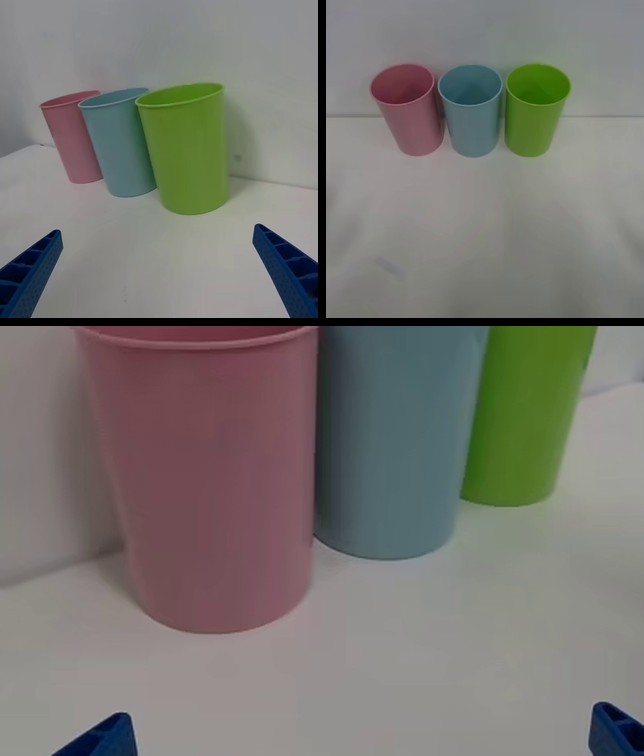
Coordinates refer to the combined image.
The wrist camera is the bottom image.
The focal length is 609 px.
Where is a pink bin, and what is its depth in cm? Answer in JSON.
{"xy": [201, 451], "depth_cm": 38.6}
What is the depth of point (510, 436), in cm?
61.2
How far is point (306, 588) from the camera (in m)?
0.518
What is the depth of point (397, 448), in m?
0.502
